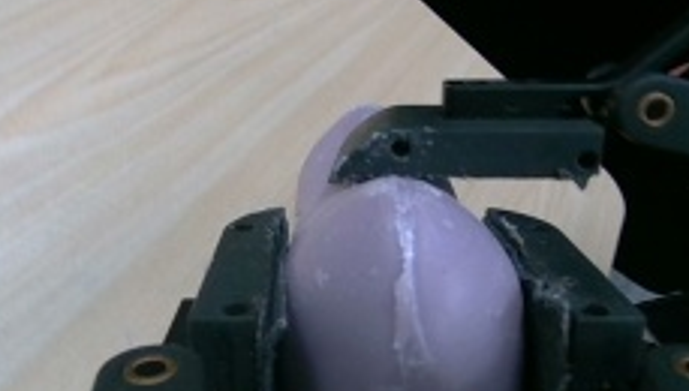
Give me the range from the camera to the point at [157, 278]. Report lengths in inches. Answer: 9.0 in
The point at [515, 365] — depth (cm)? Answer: 7.9 cm
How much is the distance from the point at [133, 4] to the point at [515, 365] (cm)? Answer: 26.7 cm
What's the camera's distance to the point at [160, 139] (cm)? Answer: 26.2 cm
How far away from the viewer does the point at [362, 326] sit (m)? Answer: 0.073 m
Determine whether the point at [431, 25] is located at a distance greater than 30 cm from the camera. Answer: Yes
